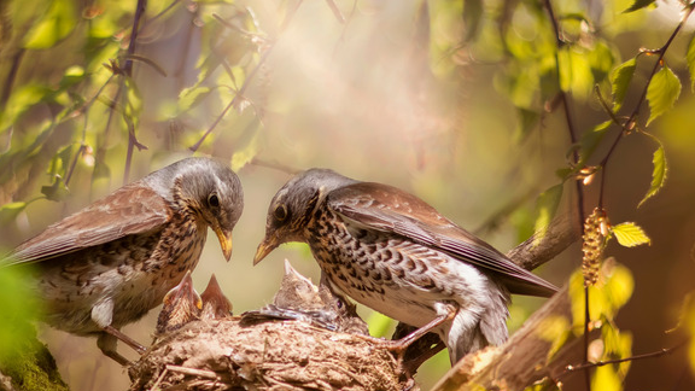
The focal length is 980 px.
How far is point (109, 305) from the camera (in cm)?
64.5
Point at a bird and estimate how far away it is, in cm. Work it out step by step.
Location: (401, 258)
Opposite edges: (275, 196), (507, 311)
Size in the image = sqrt((507 - 275)**2 + (311 - 196)**2) = 259 px
Physical size ~ 16.3 cm
Distance from the camera = focal length * physical size / size in the image = 980 * 16.3 / 259 = 61.7 cm
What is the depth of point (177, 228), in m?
0.655
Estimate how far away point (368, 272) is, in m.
0.629
